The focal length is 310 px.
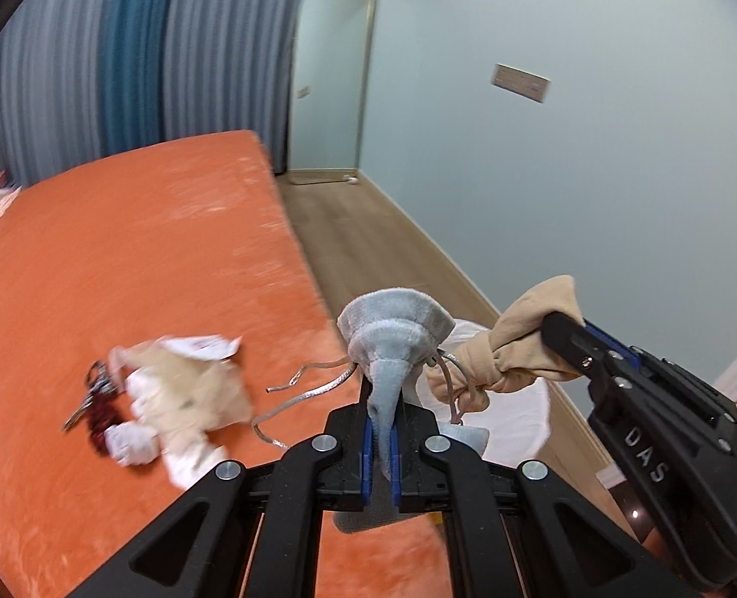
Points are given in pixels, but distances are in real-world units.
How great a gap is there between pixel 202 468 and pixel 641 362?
38.8 centimetres

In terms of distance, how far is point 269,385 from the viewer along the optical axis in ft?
1.273

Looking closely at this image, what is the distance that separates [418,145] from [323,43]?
99.5cm

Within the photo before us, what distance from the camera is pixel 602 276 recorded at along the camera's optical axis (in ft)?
2.481

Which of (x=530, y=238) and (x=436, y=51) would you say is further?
(x=436, y=51)

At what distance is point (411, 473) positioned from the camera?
0.073 metres

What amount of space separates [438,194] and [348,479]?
4.836ft

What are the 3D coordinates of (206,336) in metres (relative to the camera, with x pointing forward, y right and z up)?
(0.409, -0.236, -0.054)

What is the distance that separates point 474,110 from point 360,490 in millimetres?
1354

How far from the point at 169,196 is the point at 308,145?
55.26 inches

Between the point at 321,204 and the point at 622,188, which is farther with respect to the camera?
the point at 321,204

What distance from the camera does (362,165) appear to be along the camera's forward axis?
6.718ft

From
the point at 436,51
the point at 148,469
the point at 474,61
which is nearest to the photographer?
the point at 148,469

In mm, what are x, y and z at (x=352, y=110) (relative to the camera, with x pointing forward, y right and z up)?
(1861, -121, 1286)

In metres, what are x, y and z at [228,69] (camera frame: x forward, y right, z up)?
(1.330, -0.839, 1.342)

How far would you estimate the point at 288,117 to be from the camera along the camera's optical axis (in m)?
1.720

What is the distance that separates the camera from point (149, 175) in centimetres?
83.1

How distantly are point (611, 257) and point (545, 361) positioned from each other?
0.869m

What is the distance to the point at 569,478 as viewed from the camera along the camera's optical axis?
74.8 cm

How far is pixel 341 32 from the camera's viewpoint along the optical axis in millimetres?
1456

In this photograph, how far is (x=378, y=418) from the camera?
96 mm

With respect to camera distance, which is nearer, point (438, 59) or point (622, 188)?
point (622, 188)

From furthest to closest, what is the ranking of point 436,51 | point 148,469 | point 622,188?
point 436,51 > point 622,188 > point 148,469
